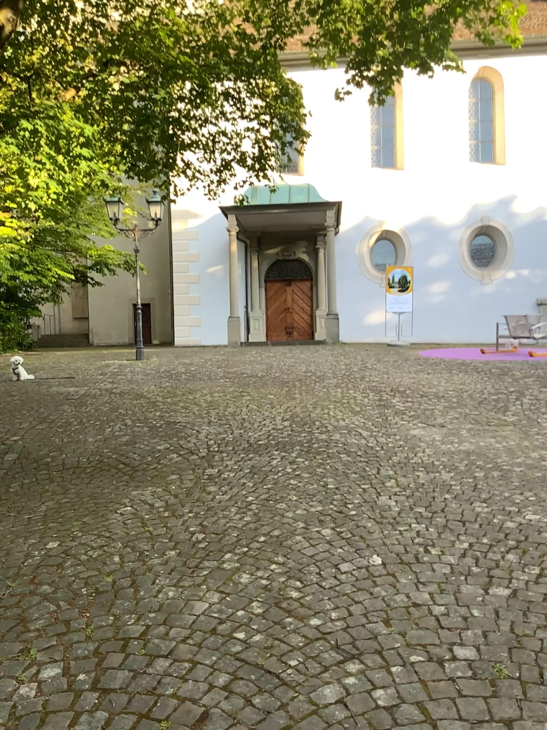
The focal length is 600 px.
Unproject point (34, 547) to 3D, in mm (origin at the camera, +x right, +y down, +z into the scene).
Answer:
(-1322, 1056, 3355)

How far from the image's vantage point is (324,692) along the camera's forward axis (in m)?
1.92

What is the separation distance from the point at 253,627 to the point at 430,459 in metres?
2.50

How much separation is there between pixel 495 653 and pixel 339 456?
8.96ft

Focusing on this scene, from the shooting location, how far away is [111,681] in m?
2.07

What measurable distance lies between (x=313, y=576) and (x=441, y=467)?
184 cm

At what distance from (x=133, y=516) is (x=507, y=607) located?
7.34 ft

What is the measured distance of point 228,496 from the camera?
13.1 feet

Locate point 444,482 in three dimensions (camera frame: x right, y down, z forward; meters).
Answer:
(1.12, 0.81, 3.94)

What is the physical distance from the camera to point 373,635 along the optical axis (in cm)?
222

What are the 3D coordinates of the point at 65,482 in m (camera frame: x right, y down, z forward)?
(-1.63, 0.99, 4.78)

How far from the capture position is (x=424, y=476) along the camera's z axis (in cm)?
409

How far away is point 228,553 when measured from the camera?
3.04m

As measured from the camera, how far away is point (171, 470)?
4809 mm

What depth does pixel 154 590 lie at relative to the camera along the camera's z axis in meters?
2.69

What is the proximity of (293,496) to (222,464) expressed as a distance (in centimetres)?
110

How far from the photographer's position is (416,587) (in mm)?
2574
